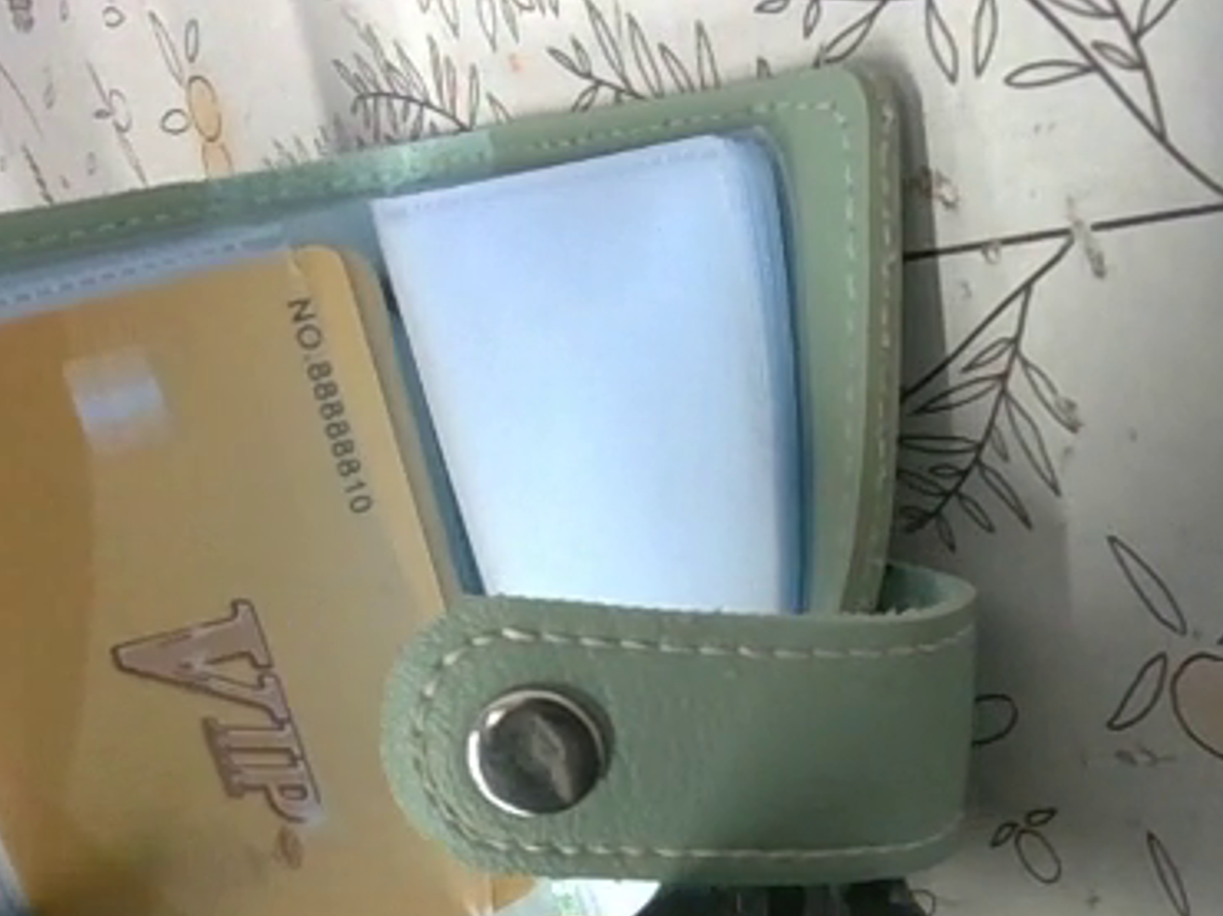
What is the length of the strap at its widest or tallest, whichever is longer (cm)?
4.4
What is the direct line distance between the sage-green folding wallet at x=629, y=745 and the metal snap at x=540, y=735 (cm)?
0.7
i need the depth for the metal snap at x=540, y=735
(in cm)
10.5
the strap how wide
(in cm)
2.1
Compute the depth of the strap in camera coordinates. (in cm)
10.7
